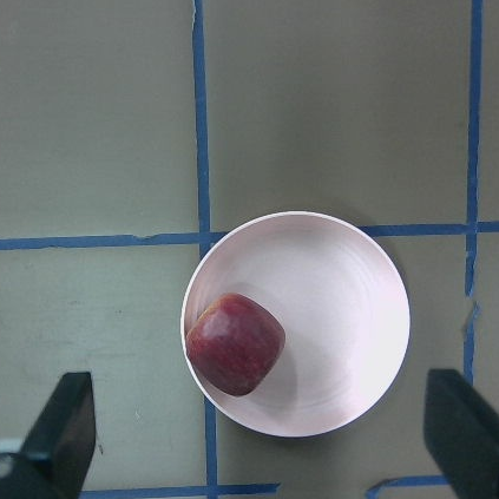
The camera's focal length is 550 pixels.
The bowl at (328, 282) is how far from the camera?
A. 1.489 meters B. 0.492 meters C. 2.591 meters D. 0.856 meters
B.
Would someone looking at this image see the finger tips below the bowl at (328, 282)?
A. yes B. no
A.
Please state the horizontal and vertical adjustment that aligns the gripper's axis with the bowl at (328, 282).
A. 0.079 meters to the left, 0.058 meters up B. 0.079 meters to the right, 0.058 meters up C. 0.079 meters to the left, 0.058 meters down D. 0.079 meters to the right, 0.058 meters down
D.
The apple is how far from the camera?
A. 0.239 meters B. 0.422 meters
B.
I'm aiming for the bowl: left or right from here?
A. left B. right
B.
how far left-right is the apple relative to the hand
0.003 meters to the left
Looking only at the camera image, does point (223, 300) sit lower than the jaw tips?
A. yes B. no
B.
